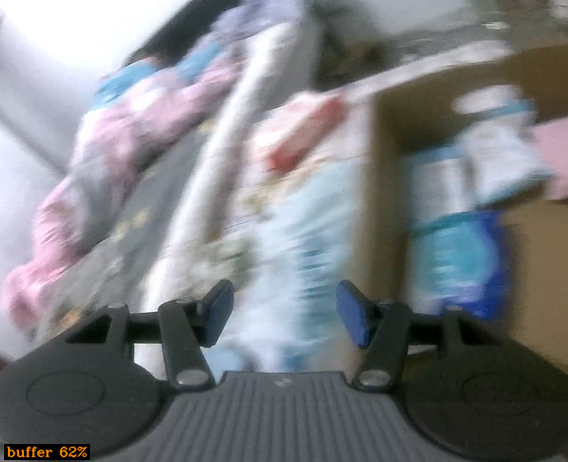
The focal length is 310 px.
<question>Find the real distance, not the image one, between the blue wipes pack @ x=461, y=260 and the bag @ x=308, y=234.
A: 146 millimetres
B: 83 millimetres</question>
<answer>A: 146 millimetres</answer>
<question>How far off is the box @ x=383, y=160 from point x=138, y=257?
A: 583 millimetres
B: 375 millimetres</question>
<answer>A: 583 millimetres</answer>
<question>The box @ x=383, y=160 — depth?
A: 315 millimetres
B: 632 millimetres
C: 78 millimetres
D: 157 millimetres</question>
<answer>A: 315 millimetres</answer>
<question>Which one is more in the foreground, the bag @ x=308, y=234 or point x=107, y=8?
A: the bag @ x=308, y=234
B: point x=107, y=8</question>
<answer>A: the bag @ x=308, y=234</answer>
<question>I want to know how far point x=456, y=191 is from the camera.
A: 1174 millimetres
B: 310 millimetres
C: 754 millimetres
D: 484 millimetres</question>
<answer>B: 310 millimetres</answer>
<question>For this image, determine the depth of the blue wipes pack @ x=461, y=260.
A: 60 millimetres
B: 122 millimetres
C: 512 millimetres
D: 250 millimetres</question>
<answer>D: 250 millimetres</answer>
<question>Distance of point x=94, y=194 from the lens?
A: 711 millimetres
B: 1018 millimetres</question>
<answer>B: 1018 millimetres</answer>
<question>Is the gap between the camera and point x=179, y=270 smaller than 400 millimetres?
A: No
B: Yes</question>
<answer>A: No</answer>
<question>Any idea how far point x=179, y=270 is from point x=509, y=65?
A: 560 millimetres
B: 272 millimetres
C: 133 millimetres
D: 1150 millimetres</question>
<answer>A: 560 millimetres</answer>
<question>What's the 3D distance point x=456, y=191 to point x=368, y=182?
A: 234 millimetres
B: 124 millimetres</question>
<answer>B: 124 millimetres</answer>
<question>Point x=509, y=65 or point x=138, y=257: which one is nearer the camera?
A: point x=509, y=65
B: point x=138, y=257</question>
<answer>A: point x=509, y=65</answer>
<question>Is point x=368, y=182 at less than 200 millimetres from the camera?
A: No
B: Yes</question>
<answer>A: No</answer>
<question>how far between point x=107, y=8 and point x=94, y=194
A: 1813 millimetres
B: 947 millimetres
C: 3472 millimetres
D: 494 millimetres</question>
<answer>A: 1813 millimetres</answer>
